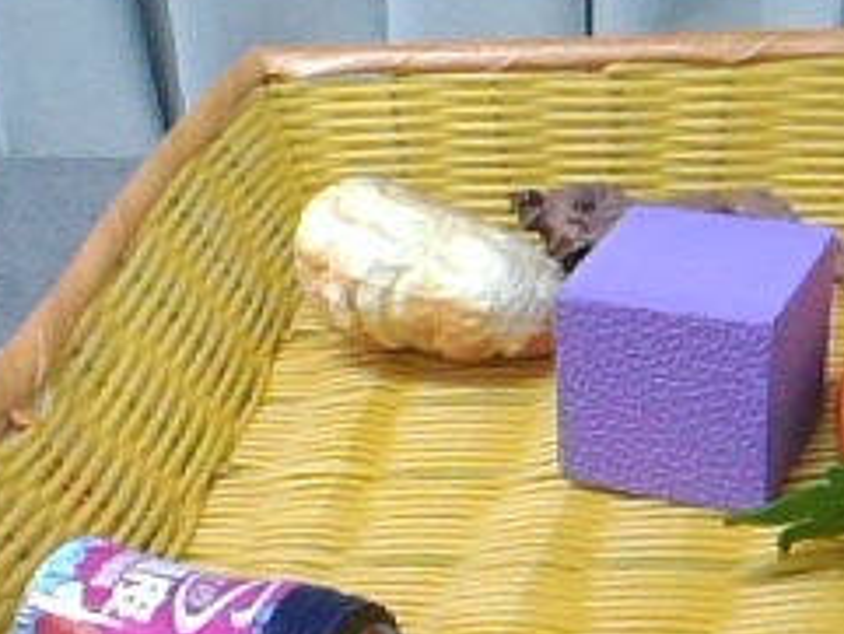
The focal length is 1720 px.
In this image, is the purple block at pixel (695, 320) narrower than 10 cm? yep
